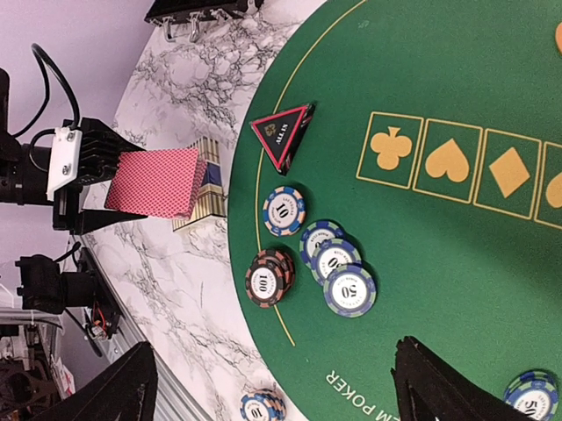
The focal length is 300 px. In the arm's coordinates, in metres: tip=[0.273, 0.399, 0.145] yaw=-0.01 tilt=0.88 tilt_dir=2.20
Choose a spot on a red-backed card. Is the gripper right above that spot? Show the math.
Red-backed card: at (156, 183)
Where the gripper would land: (383, 311)
Offset right in the image ≈ -0.178 m
Offset up in the image ≈ 0.111 m
Image right, in the arm's axes = (cos(yaw), sin(yaw)) = (cos(-0.01), sin(-0.01)) = (1.000, -0.010)
Image up, in the arm's axes = (-sin(yaw), cos(yaw)) = (0.010, 1.000)
Move = offset right · image right + offset up · image up = -0.178 · (1.000, -0.010) + 0.111 · (0.010, 1.000) = (-0.177, 0.113) m
Goal = tip + move = (0.273, 0.399) + (-0.177, 0.113) = (0.096, 0.512) m
Length of the move = √((-0.177)² + 0.113²) = 0.210 m
Lined up (within 0.02 m)? 0.210 ≥ 0.02, so no
